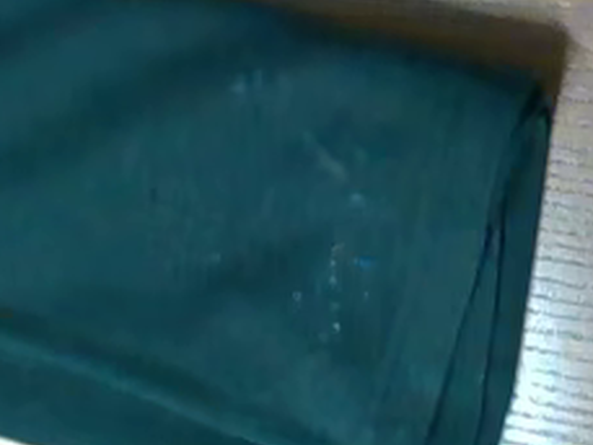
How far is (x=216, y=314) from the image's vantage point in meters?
0.26

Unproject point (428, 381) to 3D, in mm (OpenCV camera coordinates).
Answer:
(37, 45, 235)

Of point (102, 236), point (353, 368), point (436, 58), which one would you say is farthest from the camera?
point (102, 236)

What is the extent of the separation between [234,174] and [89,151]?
4.8 centimetres

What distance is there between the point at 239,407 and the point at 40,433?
8.1cm

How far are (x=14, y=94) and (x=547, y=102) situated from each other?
160 millimetres

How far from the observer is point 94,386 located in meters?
0.28

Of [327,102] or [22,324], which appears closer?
[327,102]

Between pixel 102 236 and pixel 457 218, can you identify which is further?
pixel 102 236

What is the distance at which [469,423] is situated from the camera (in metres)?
0.24

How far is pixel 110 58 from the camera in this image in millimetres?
249

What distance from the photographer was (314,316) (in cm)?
24.5

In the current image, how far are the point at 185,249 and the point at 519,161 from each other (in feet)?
0.34

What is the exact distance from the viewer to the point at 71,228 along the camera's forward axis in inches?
10.60

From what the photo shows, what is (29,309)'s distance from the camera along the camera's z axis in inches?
11.12

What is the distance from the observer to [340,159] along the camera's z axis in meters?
0.23

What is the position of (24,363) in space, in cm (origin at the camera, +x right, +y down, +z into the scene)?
(-9.4, 4.9, 29.0)

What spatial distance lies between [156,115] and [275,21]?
0.05 meters

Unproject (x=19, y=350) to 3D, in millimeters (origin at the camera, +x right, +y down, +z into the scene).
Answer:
(-95, 44, 288)

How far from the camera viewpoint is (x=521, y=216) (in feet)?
0.74

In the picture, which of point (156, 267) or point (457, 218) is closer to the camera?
point (457, 218)

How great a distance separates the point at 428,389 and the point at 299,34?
0.10 m

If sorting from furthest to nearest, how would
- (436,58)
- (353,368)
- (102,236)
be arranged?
(102,236) → (353,368) → (436,58)
